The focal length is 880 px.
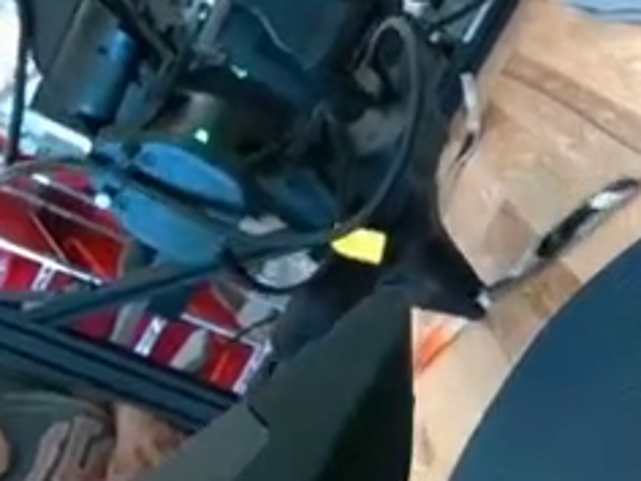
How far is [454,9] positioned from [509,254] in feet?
1.07

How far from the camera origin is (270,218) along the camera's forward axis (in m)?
0.45

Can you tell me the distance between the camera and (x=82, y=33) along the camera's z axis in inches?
18.98

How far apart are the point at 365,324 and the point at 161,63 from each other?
403 mm

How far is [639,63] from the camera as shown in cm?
48.0

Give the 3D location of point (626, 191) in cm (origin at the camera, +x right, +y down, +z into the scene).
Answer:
(15.7, -2.5, 43.7)

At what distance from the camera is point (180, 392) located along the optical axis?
817 mm

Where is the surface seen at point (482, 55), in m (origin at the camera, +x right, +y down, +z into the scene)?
(0.139, -0.159, 0.743)

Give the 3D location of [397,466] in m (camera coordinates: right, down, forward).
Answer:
(0.008, 0.023, 0.094)

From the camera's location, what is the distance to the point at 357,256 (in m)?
0.48

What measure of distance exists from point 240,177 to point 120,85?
0.296 ft

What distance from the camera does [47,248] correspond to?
3.29 meters

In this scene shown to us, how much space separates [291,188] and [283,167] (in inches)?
0.52

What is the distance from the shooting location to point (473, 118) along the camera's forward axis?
0.69 m

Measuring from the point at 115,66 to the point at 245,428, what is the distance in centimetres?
42.8

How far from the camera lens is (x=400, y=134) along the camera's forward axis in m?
0.49

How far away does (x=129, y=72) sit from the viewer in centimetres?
47.8

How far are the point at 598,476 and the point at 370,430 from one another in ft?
1.02
